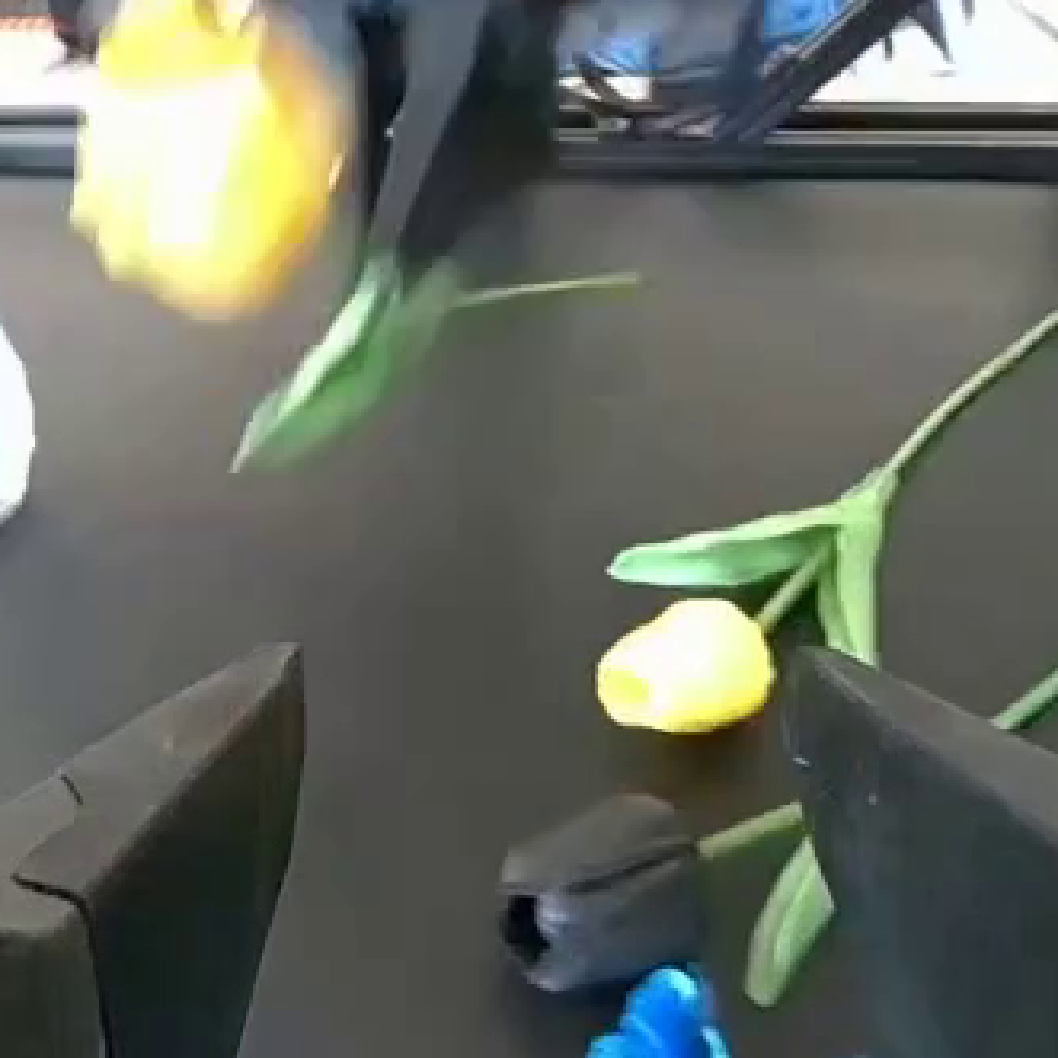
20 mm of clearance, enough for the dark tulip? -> no
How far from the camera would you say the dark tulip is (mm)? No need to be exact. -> about 206 mm
